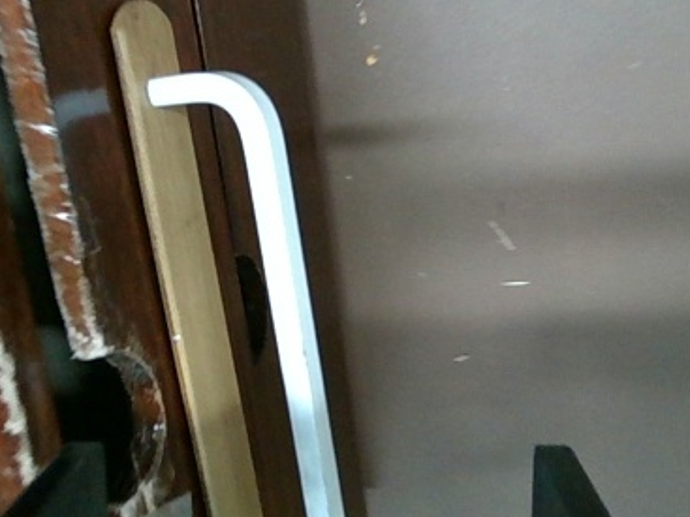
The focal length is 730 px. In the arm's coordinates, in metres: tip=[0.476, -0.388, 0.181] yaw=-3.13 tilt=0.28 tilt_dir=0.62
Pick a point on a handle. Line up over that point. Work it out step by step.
Handle: pixel (296, 350)
Going straight down, the gripper lands at: (438, 220)
Gap right in the picture ≈ -0.017 m
Gap up in the picture ≈ 0.008 m (as if seen from straight overhead; perspective puts the point's pixel below the landing spot)
Picture right, in the arm's axes = (cos(yaw), sin(yaw)) = (cos(-3.13), sin(-3.13)) = (-1.000, -0.012)
Picture up, in the arm's axes = (-sin(yaw), cos(yaw)) = (0.012, -1.000)
Move = gap right · picture right + gap up · picture up = -0.017 · (-1.000, -0.012) + 0.008 · (0.012, -1.000) = (0.017, -0.008) m
New position = tip + move = (0.476, -0.388) + (0.017, -0.008) = (0.493, -0.396) m
Distance to move = √(0.017² + (-0.008)²) = 0.019 m
Already lined up (within 0.02 m)? 0.019 < 0.02, so yes
